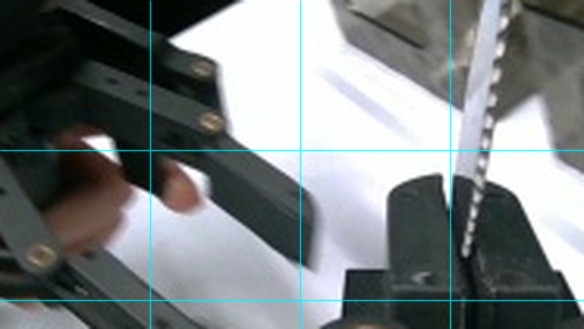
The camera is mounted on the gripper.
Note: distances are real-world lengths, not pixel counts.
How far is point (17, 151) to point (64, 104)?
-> 20 millimetres
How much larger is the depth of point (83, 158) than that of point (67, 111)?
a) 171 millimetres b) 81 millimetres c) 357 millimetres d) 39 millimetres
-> d
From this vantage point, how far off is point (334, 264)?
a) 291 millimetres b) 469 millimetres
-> a
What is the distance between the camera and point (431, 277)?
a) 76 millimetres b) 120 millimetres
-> a
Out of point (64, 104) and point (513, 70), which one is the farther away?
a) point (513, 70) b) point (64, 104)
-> a
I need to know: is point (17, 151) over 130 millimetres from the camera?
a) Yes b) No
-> a
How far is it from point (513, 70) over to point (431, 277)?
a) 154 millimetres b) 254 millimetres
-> b
